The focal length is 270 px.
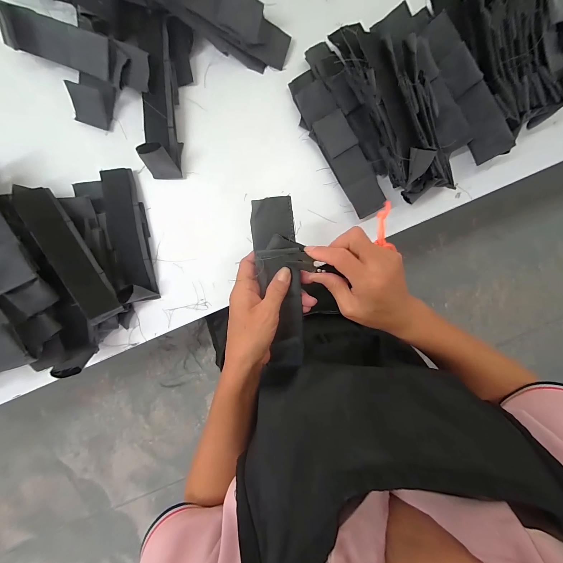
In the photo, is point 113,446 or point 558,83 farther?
point 113,446

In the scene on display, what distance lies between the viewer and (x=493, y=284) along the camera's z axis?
122.7 centimetres

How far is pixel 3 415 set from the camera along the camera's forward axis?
1279mm

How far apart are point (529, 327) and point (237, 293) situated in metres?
1.585

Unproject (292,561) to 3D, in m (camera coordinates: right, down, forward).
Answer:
(0.006, 0.147, 0.140)

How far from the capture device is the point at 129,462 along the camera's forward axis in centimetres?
145.4

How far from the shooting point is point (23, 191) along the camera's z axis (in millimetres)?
350

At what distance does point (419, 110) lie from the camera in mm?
349

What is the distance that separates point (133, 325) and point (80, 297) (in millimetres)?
89

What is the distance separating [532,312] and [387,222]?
1302 mm

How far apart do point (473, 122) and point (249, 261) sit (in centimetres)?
37.6

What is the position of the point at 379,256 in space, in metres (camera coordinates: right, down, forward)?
(0.089, -0.023, 0.242)

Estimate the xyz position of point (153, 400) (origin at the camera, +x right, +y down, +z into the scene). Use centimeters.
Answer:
(-65.0, 60.3, 135.2)

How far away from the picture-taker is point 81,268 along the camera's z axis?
36.6cm

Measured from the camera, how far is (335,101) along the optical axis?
0.374 meters

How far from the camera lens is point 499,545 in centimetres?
13.6

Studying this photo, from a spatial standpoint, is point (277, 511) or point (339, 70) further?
point (339, 70)

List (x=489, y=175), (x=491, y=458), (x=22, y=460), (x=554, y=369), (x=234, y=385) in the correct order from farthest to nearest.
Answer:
(x=22, y=460), (x=554, y=369), (x=489, y=175), (x=234, y=385), (x=491, y=458)

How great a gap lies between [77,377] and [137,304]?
1236mm

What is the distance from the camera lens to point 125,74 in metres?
0.352

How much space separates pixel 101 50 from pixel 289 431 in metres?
0.480

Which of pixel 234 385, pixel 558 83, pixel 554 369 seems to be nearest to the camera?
pixel 234 385

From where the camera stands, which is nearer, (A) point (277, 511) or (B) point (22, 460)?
(A) point (277, 511)
